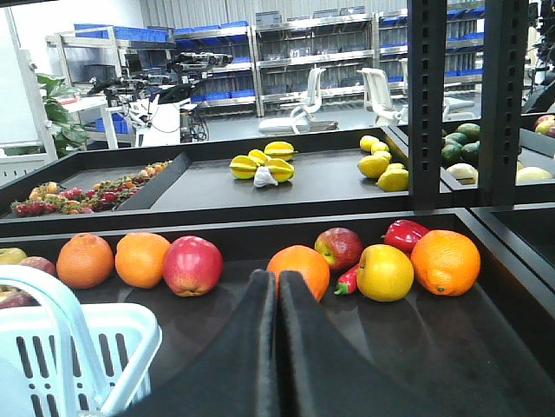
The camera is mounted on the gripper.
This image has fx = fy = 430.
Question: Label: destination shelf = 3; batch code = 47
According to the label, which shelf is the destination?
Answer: The destination is shelf 3.

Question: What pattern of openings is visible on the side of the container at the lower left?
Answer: Vertical slots

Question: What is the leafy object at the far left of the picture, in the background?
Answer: It is a green plant.

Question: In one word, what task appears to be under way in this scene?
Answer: Sorting

Question: does the camera sit more than 60 cm from the spot at (328, 168)
Answer: yep

Question: What's the depth to the spot at (47, 260)?
Answer: The camera is 76.5 cm from the spot at (47, 260).

Question: Please estimate how far the basket at (82, 343) lies from the spot at (247, 254).
Answer: It comes to 53.7 cm.

Question: The basket at (82, 343) closer than the spot at (23, 56)?
Answer: yep

